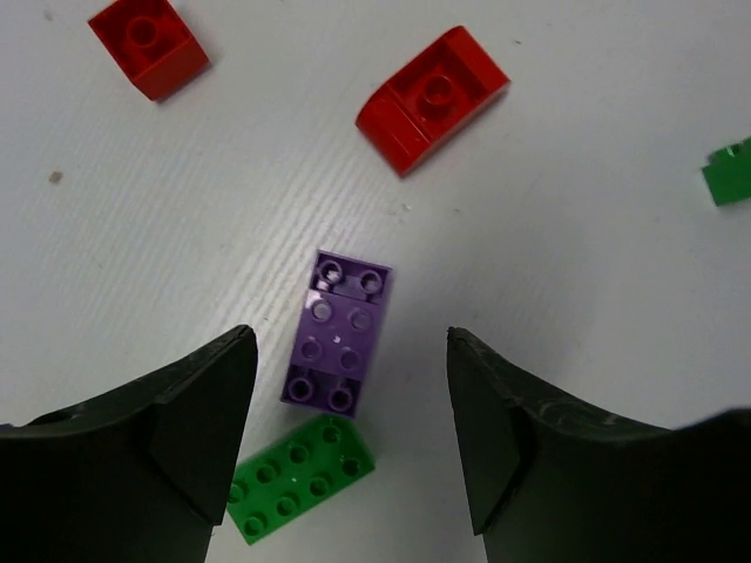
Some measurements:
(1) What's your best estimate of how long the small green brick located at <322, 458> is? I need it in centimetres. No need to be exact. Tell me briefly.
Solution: Maybe 6 cm.
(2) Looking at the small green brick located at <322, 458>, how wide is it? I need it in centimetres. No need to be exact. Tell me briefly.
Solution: Just about 3 cm.
